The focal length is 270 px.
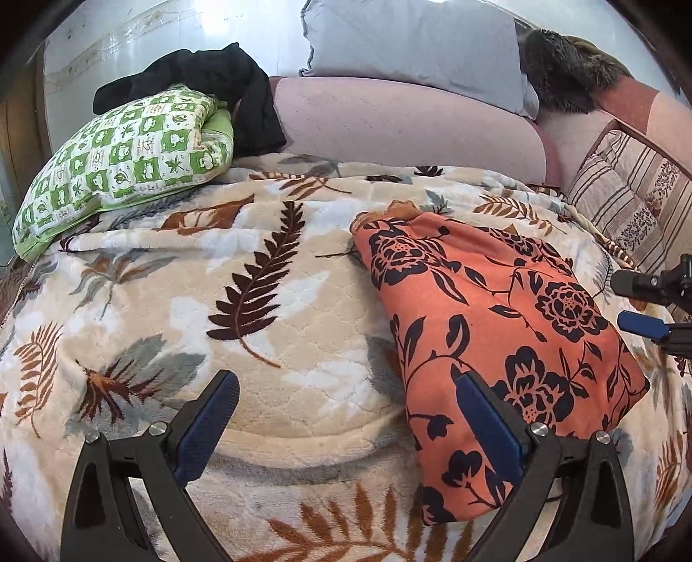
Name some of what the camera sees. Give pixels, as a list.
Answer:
- green pillow [121, 160]

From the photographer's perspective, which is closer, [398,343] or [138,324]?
[398,343]

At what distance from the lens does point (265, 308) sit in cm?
22.4

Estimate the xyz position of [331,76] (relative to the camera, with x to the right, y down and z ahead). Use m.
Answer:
(-0.029, -0.489, 0.436)

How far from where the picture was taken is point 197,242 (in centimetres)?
26.6

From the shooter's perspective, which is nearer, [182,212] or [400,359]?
[400,359]

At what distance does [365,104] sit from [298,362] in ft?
1.517

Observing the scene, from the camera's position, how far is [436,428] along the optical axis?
115 mm

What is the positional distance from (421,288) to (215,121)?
0.479 meters

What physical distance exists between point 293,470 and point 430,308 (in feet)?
0.431

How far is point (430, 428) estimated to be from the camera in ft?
0.386

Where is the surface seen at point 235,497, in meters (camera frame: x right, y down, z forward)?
(-0.065, 0.119, 0.113)

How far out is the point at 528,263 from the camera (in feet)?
0.756

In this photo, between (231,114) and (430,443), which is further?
(231,114)

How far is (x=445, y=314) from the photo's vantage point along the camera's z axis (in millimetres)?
150

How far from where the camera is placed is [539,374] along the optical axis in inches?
5.09

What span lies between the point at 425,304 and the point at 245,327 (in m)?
0.143

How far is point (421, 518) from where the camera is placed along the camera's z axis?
0.112 metres
